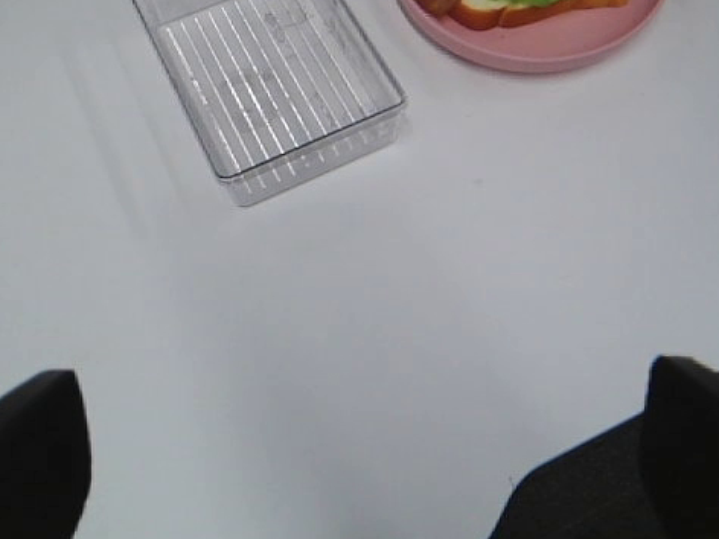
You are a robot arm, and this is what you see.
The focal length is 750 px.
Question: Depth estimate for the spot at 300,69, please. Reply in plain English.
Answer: It's roughly 54.3 centimeters from the lens.

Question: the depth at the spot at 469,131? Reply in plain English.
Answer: I'd say 52.0 centimeters.

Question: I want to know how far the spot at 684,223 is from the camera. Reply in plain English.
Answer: 48.8 centimeters from the camera.

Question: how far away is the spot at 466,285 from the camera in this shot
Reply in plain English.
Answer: Estimated at 47.6 centimeters.

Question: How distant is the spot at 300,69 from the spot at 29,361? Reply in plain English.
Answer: Straight line: 26.8 centimeters.

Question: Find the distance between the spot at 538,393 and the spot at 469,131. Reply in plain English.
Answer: Approximately 18.5 centimeters.

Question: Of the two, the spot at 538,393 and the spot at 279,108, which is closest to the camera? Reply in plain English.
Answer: The nearer one is the spot at 538,393.

